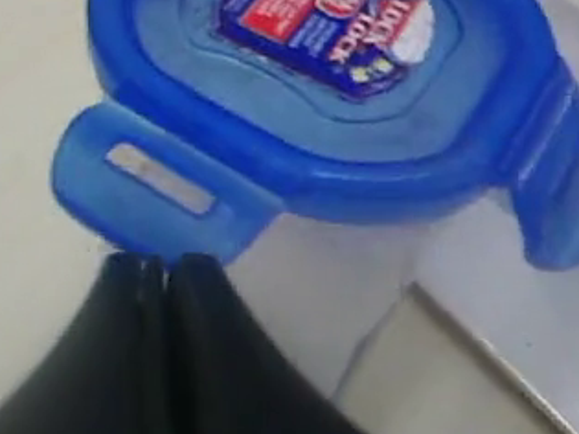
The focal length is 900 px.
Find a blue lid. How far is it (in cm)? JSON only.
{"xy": [315, 52], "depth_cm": 15.1}
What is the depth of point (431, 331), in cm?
31.6
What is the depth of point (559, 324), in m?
0.320
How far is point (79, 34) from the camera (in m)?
0.408
